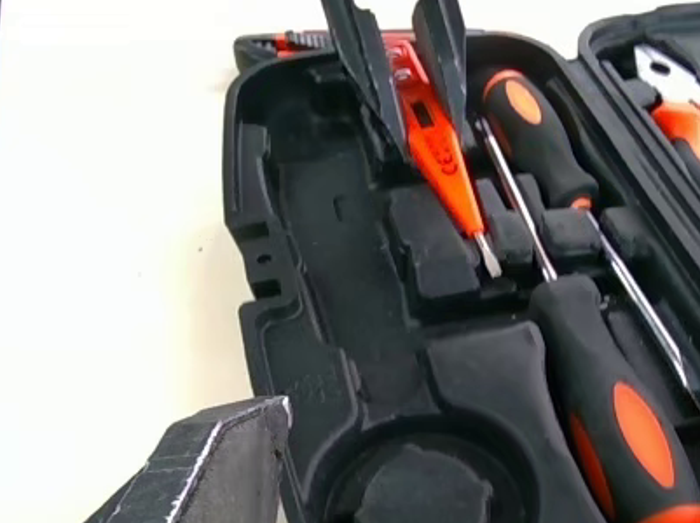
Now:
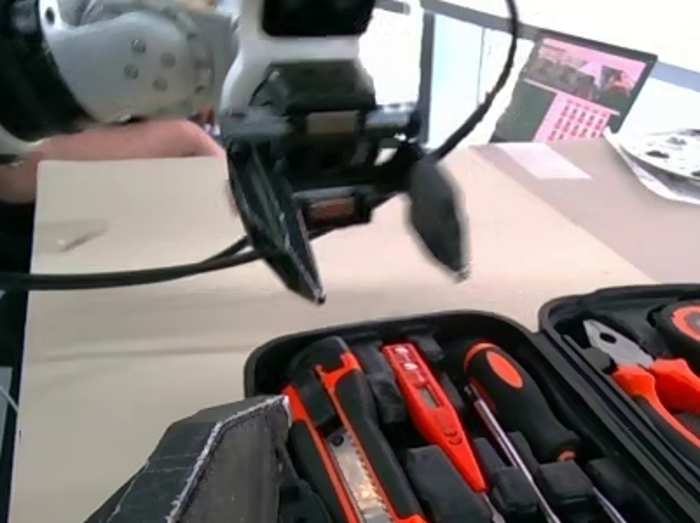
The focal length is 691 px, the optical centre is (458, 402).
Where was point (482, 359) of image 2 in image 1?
[501, 90]
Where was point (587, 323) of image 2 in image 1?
[638, 50]
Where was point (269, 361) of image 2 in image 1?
[255, 86]
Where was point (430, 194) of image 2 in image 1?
out of view
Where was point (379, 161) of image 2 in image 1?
out of view
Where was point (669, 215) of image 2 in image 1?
out of view
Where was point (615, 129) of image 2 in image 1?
out of view
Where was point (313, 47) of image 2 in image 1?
out of view
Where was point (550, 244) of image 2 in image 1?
out of view
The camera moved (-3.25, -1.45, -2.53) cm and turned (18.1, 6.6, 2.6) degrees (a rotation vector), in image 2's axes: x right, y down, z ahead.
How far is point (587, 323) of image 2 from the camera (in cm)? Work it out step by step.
In image 1: (638, 50)
Lens distortion: small
With the camera's turn undone = (638, 50) rotated by (-18.1, -6.6, -2.6) degrees = (532, 293)
Parallax in x = 532 − 587 = -55 px
Pixels from centre = 532 − 458 = 74 px
Depth = (focal length × move right − pixels from centre × move ahead) ÷ parallax = (691 × (-3.25) − 74 × (-2.53)) ÷ (-55) = (-2245.75 − (-187.22)) ÷ (-55) = -2058.53 ÷ (-55) = 37.4 cm
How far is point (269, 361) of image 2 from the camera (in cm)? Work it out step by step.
In image 1: (255, 86)
Lens distortion: small
With the camera's turn undone = (255, 86) rotated by (-18.1, -6.6, -2.6) degrees = (177, 327)
Parallax in x = 177 − 269 = -92 px
Pixels from centre = 177 − 458 = -281 px
Depth = (focal length × move right − pixels from centre × move ahead) ÷ parallax = (691 × (-3.25) − (-281) × (-2.53)) ÷ (-92) = (-2245.75 − 710.93) ÷ (-92) = -2956.68 ÷ (-92) = 32.1 cm
